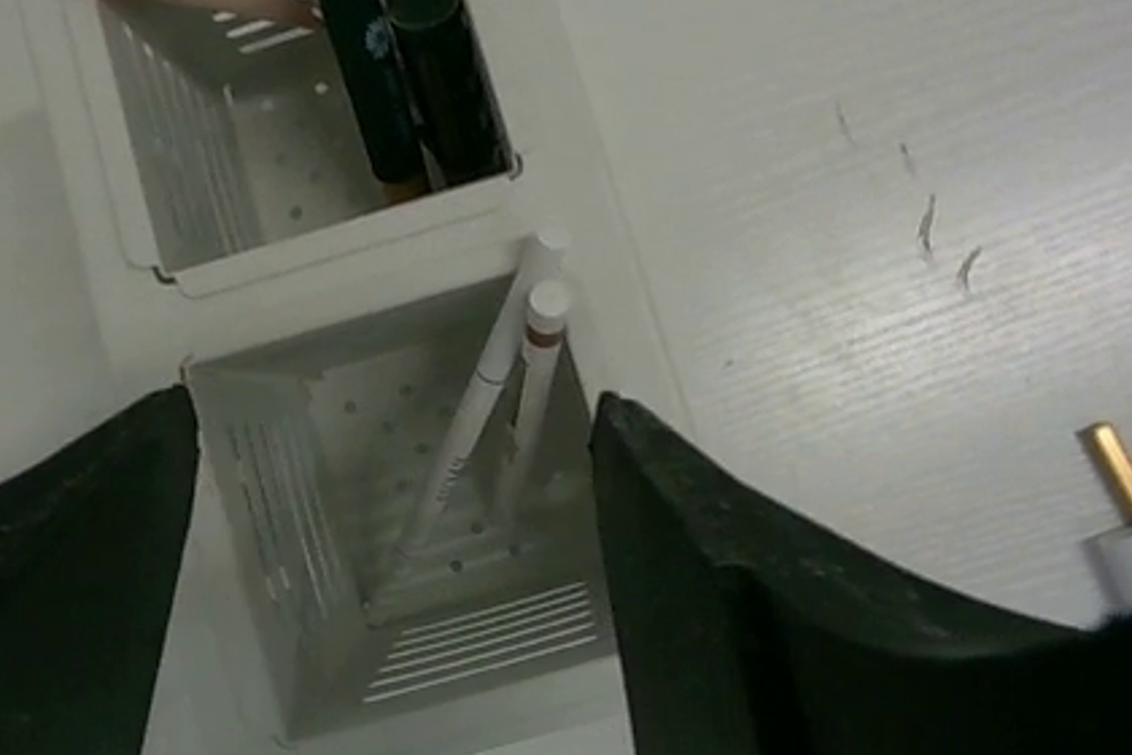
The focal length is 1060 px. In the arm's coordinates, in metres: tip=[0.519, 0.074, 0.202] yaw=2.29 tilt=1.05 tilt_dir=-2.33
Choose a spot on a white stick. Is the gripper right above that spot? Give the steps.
White stick: at (543, 260)
Going straight down, the gripper lands at: (465, 432)
Error right in the picture ~ 0.019 m
Error up in the picture ~ 0.031 m
Picture right, in the arm's axes = (cos(yaw), sin(yaw)) = (cos(2.29), sin(2.29)) = (-0.659, 0.752)
Picture up, in the arm's axes = (-sin(yaw), cos(yaw)) = (-0.752, -0.659)
Move = error right * picture right + error up * picture up = 0.019 * (-0.659, 0.752) + 0.031 * (-0.752, -0.659) = (-0.036, -0.006) m
Goal = tip + move = (0.519, 0.074) + (-0.036, -0.006) = (0.483, 0.068) m
Distance to move = sqrt((-0.036)**2 + (-0.006)**2) = 0.036 m
Lined up (within 0.02 m)? 0.036 >= 0.02, so no
